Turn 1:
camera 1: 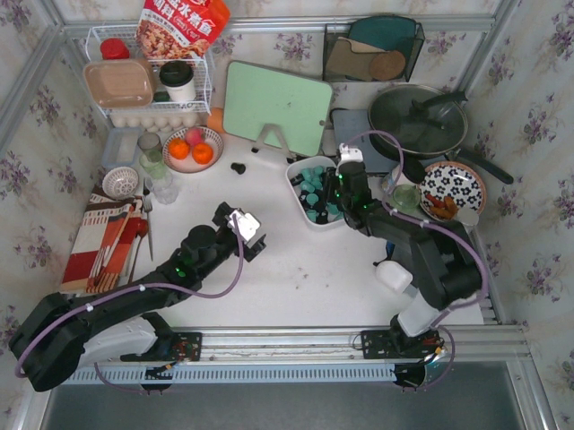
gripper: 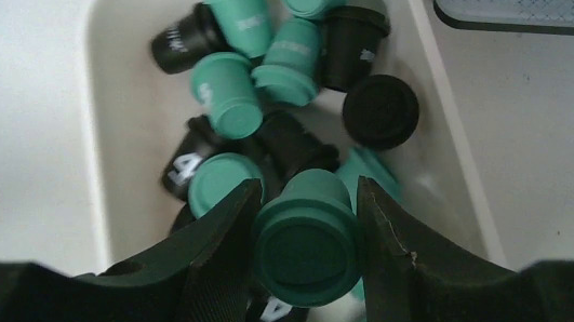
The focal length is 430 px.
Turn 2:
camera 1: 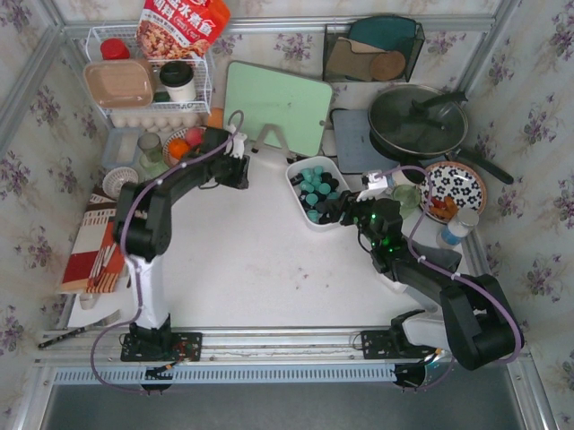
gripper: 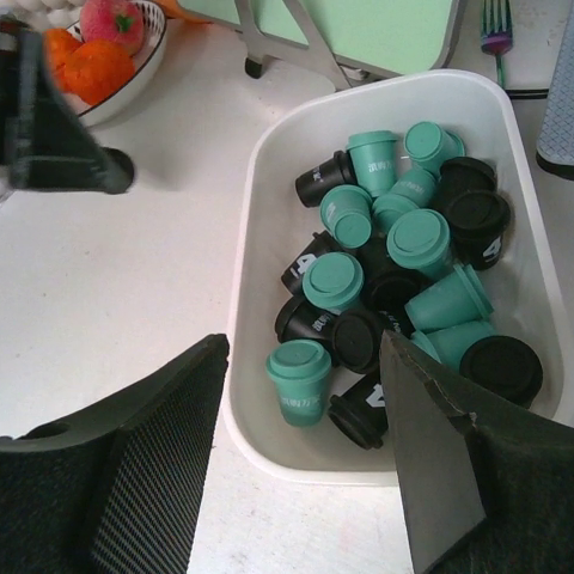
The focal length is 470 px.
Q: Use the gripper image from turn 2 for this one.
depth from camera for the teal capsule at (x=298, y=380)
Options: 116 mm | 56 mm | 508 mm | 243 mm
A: 243 mm
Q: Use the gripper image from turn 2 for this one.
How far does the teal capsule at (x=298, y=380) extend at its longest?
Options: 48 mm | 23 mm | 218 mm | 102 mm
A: 48 mm
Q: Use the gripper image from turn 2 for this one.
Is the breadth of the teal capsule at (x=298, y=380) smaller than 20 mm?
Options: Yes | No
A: No
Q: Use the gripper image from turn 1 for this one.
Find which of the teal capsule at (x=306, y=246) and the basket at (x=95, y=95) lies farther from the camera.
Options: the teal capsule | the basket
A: the basket
